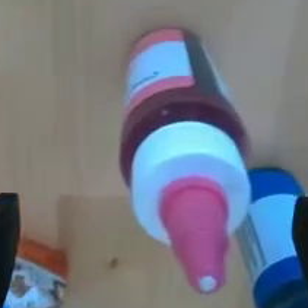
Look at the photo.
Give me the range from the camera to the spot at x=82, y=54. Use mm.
Around 189 mm
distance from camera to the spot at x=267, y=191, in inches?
Around 8 in
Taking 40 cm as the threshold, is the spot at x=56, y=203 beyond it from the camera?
No
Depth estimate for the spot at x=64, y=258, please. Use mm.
Around 236 mm
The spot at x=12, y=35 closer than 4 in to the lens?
No
